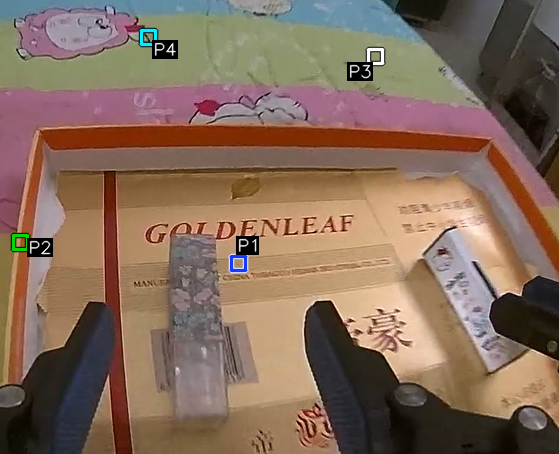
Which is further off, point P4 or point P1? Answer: point P4
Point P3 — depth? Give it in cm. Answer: 40.5 cm
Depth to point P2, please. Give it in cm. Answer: 14.9 cm
